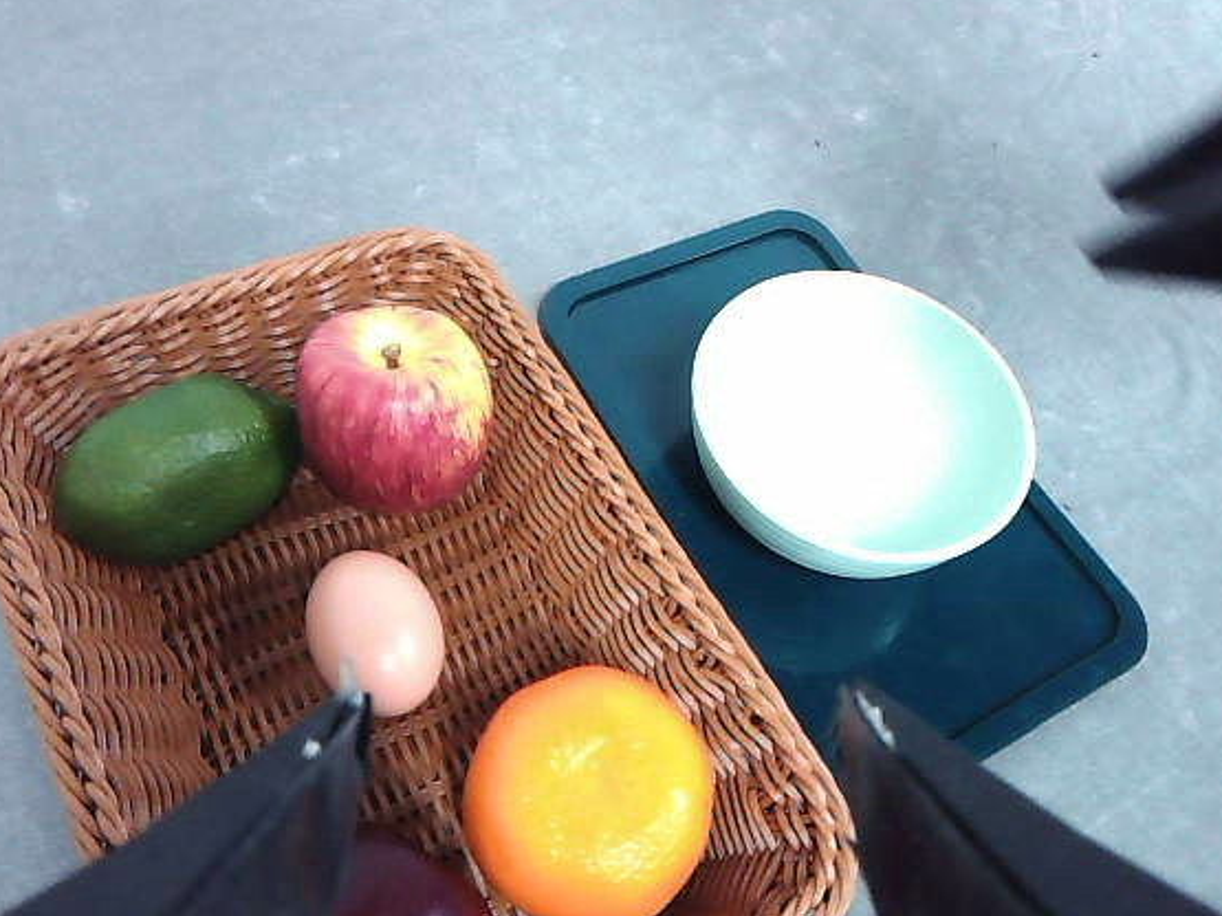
Q1. How far should the jaws open to grab the red-and-yellow apple, in centimetres?
A1. 6.8

Q2. Checking: how far is the red-and-yellow apple from my camera right now, in centimetres?
A2. 33.9

Q3. How much distance lies between the green avocado at pixel x=175, y=467 and the red-and-yellow apple at pixel x=393, y=406, point to point, in centimetres?
A3. 7.5

Q4. So how far away from us is the egg in this picture, in centimetres?
A4. 32.7

